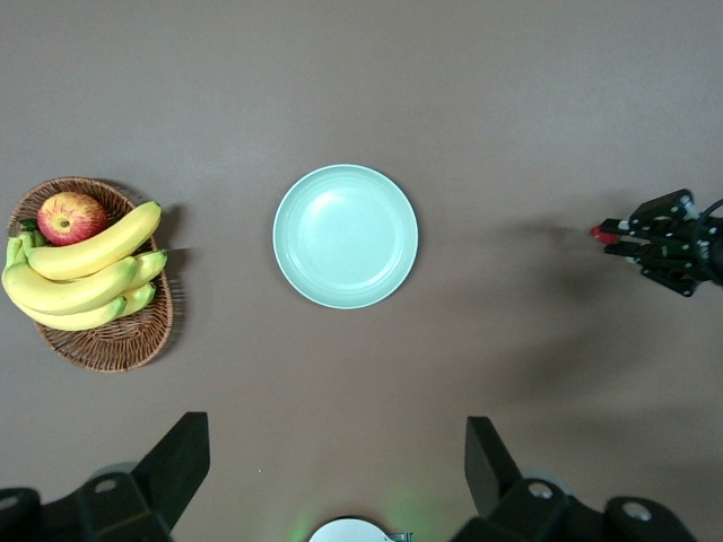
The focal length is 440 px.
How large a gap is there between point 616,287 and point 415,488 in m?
0.441

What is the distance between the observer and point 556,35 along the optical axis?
0.568m

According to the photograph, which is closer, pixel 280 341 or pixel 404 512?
pixel 280 341

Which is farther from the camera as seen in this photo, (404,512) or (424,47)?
(404,512)

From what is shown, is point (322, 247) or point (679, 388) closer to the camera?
point (322, 247)

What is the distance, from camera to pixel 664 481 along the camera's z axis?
0.700 metres

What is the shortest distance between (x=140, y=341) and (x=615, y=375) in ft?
2.343

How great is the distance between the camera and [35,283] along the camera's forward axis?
54.0 centimetres

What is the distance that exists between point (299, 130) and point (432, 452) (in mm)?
524

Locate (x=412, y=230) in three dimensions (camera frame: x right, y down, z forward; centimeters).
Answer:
(6.5, -6.1, 59.7)

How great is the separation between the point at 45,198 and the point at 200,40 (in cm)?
29.7

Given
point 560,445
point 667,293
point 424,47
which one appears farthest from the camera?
point 560,445

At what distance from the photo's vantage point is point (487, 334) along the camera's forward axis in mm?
651

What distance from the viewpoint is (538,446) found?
27.10 inches

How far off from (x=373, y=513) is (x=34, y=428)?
1.827ft

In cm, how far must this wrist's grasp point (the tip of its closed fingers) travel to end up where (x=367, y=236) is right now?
46.8

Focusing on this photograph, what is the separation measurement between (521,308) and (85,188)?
62.9 centimetres

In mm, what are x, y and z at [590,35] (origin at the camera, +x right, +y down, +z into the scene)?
(295, -315, 568)

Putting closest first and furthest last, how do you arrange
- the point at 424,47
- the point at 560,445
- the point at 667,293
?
the point at 424,47 < the point at 667,293 < the point at 560,445

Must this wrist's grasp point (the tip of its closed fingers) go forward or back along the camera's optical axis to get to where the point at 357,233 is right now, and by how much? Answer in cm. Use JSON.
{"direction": "forward", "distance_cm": 45.2}

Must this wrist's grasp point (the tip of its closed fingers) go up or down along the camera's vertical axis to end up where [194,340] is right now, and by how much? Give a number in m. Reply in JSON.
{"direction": "down", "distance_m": 0.035}

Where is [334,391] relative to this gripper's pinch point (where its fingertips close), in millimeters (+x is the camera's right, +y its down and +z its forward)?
(-36, 115, 506)

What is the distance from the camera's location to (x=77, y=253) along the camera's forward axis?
539 millimetres

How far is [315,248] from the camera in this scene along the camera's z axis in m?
0.621

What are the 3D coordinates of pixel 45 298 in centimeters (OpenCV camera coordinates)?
(-39.3, 2.8, 53.4)

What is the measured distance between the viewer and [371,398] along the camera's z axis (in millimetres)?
673

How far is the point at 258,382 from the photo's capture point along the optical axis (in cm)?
66.8
